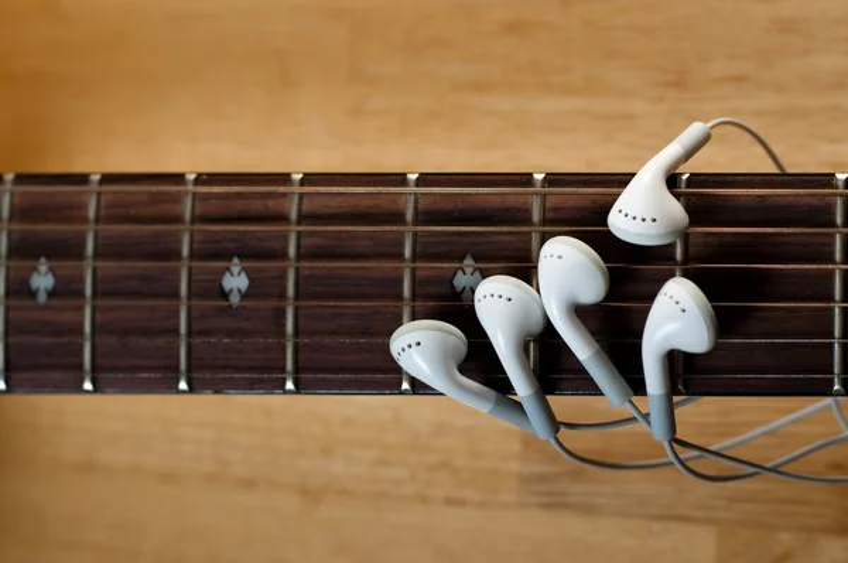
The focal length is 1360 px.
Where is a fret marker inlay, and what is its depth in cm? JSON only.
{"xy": [235, 283], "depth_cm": 31.4}
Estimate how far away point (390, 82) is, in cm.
37.0
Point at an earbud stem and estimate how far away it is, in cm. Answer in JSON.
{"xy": [591, 355], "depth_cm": 29.1}
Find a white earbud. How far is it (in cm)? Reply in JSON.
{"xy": [574, 290], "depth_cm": 28.6}
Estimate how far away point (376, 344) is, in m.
0.31
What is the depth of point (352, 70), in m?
0.37
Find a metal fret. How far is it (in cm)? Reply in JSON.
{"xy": [291, 282], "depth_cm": 31.2}
